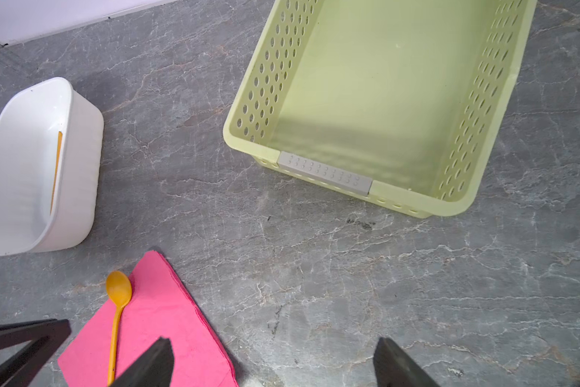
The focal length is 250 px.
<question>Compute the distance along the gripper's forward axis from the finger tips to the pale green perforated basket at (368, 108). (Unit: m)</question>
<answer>0.239 metres more.</answer>
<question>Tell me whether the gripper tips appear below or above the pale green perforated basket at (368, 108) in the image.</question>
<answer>The gripper tips appear below the pale green perforated basket at (368, 108) in the image.</answer>
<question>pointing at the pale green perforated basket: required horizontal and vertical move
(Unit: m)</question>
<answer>You'd go 0.113 metres to the right and 0.057 metres up.</answer>
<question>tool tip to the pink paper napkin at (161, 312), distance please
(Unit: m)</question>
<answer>0.266 metres away.</answer>
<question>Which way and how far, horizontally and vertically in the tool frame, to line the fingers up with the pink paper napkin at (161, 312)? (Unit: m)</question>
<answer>The alignment correction needed for the pink paper napkin at (161, 312) in the tool frame is 0.136 metres to the left and 0.159 metres down.</answer>
